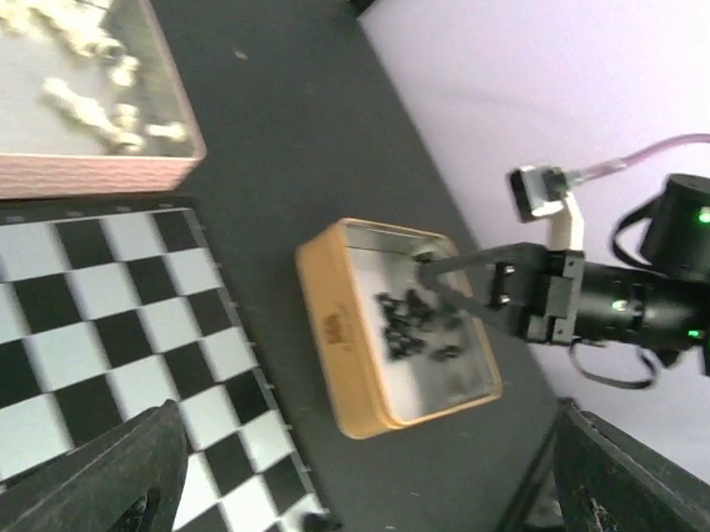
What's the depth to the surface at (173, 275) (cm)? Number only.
33.4
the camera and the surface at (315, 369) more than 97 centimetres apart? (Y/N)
N
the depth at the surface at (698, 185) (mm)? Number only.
315
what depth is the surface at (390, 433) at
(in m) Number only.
0.441
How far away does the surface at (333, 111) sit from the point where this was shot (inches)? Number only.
23.5
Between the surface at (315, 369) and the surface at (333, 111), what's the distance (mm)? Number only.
332
